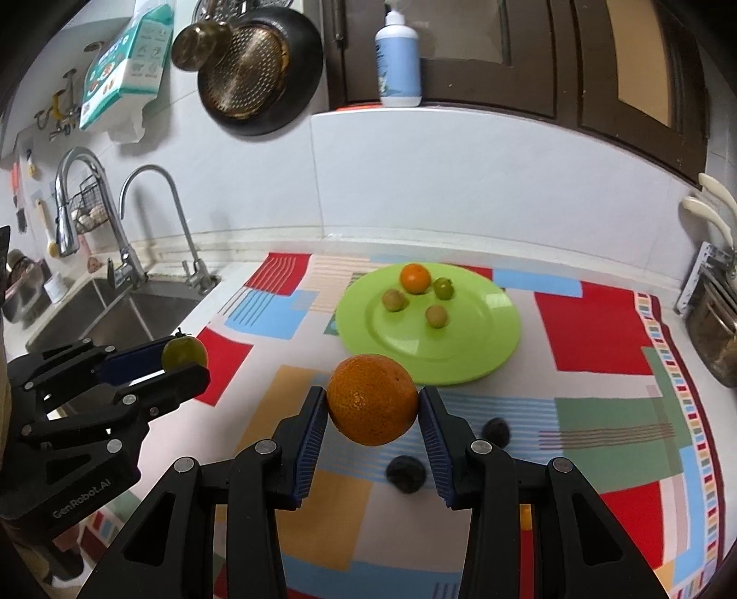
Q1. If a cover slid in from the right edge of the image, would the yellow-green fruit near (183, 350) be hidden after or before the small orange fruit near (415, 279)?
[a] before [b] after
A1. b

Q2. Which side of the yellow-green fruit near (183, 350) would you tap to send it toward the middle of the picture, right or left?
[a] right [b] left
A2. b

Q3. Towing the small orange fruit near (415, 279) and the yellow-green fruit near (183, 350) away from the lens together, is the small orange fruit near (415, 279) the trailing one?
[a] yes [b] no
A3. b

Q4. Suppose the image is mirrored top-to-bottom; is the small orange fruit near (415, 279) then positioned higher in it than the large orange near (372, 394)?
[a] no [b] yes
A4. a

